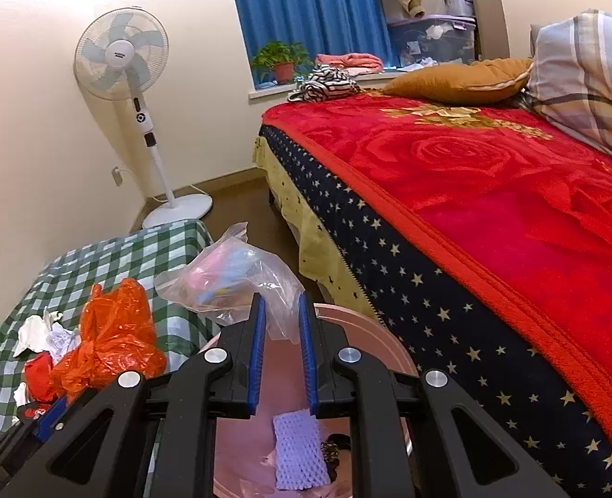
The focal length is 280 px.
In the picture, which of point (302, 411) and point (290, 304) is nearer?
point (290, 304)

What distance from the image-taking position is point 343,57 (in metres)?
1.445

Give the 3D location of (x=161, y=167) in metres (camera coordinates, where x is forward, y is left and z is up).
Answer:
(1.213, 0.701, 0.394)

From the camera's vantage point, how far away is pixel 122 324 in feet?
0.556

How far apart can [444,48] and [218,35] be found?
1.552 metres

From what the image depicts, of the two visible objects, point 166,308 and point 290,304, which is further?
point 166,308

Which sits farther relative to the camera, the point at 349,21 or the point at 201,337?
the point at 349,21

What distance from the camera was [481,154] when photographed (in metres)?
0.300

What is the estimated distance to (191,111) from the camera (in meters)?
1.291

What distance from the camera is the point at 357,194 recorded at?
0.318 metres

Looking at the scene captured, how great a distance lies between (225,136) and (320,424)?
1446 mm

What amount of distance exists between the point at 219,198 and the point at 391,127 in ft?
4.045

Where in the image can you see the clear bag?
(236, 286)

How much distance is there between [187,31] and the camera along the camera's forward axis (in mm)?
1042

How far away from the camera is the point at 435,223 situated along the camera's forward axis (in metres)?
0.224

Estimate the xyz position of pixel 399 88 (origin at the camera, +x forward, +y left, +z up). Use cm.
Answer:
(76.9, -31.1, 50.6)

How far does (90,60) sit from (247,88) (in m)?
0.841

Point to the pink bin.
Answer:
[374,346]

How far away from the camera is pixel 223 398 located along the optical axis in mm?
66
